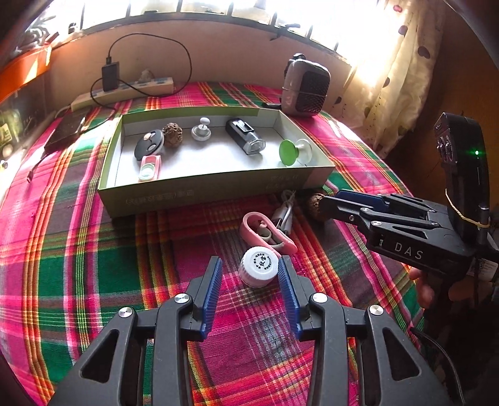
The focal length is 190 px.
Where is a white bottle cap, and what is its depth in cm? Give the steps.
Location: (259, 262)
Edge pixels: (251, 287), (266, 247)
Size in the image = sqrt((266 - 251)^2 + (287 - 247)^2) = 43 px
Physical size ≈ 3.0 cm
Distance = focal length * physical size / size in the image = 190 * 3.0 / 43 = 13.3 cm
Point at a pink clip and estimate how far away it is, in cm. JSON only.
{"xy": [253, 220], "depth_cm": 15.7}
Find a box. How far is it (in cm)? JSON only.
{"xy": [220, 161], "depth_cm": 21.7}
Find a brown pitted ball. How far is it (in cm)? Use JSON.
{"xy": [172, 131], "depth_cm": 19.4}
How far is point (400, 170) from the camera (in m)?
0.689
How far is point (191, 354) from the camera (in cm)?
9.5
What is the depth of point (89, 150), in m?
0.186
